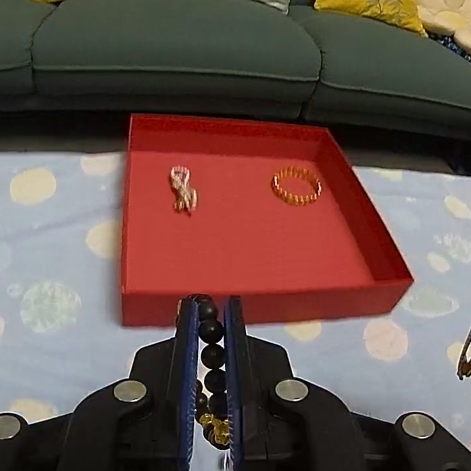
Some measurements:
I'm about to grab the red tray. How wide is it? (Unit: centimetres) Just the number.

25.2

